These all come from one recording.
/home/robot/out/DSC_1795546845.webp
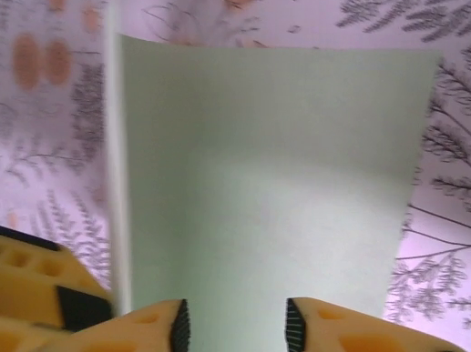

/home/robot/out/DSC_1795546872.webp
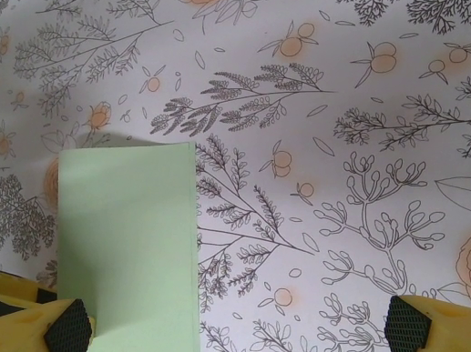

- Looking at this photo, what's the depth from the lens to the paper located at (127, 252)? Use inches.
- 8.7 inches
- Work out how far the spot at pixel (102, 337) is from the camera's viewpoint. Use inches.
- 8.7 inches
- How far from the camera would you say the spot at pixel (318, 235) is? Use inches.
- 6.8 inches
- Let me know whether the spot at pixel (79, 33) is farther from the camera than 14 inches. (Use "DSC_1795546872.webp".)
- nope
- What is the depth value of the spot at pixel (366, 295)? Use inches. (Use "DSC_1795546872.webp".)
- 6.4 inches
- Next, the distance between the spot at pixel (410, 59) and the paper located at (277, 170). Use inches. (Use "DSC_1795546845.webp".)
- 2.5 inches
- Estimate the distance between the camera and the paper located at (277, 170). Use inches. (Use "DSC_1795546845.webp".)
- 5.8 inches
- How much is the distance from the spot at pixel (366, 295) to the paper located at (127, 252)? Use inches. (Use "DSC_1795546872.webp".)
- 5.5 inches
